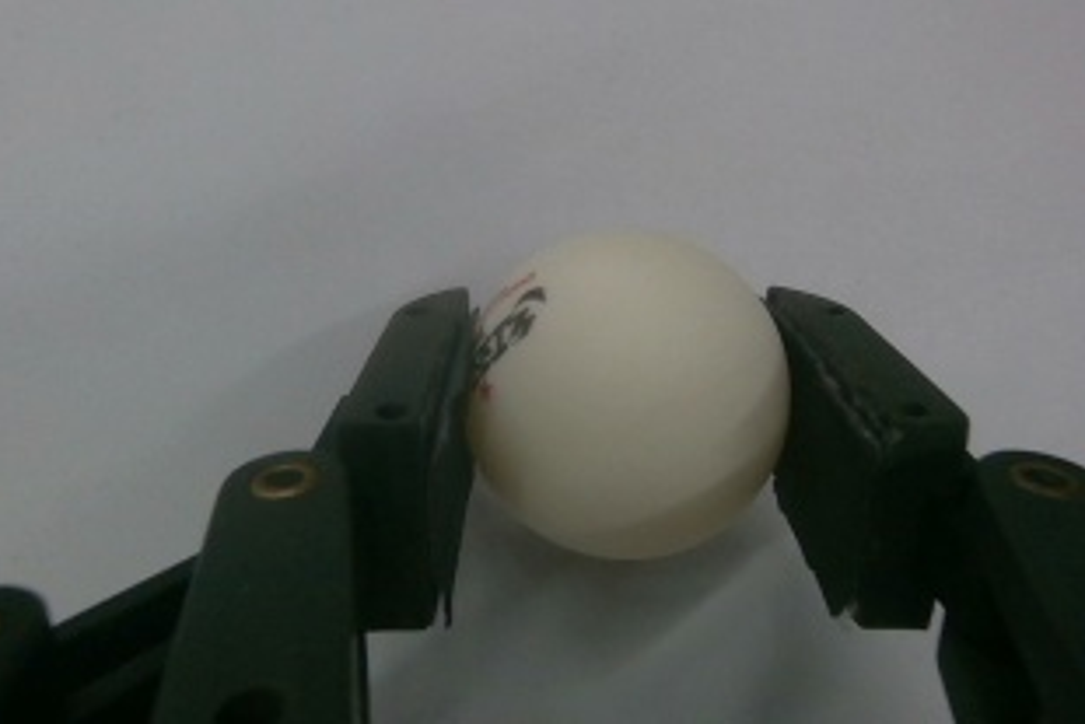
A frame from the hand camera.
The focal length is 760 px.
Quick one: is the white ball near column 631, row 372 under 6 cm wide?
Yes
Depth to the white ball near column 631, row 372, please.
About 6.9 cm
